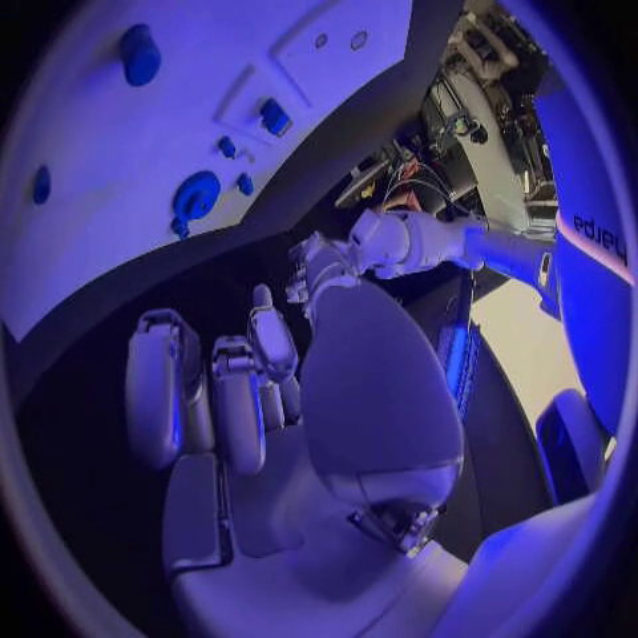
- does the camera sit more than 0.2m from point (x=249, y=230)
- yep
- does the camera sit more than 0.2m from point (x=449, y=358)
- yep
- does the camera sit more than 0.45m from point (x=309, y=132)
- nope
